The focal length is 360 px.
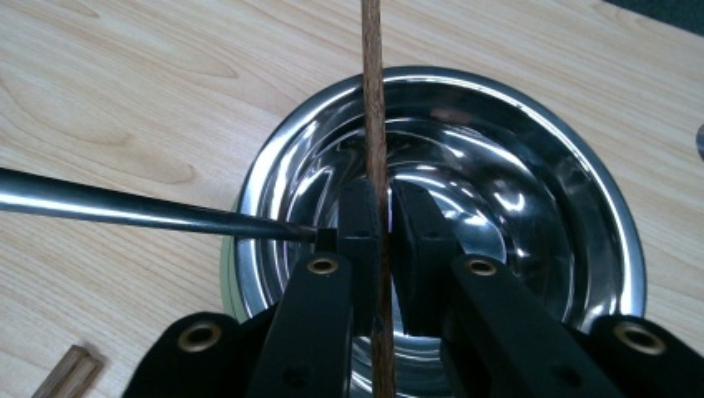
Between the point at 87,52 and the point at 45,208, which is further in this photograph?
the point at 87,52

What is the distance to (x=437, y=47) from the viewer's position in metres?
0.223

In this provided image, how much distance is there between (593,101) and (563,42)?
0.047 metres

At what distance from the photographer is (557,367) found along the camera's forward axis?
4.8 centimetres

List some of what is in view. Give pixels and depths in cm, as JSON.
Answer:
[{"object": "shiny steel bowl", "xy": [581, 181], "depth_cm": 13.6}]

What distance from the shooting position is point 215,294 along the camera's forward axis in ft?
0.524

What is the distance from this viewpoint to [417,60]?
218 mm

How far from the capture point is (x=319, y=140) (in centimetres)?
14.3

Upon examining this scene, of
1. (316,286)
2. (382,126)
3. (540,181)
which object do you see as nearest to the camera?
(316,286)

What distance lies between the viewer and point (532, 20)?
0.776ft

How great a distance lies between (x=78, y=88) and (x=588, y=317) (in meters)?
0.263

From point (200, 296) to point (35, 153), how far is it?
11.7cm

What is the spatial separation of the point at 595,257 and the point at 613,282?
0.036 ft

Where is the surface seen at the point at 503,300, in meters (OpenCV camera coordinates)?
(0.026, 0.017, 0.061)

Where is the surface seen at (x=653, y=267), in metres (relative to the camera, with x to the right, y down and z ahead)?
(0.147, 0.034, 0.174)

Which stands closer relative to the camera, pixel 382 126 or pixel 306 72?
pixel 382 126

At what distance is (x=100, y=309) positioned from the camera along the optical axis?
155 mm

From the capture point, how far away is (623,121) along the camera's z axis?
0.682ft
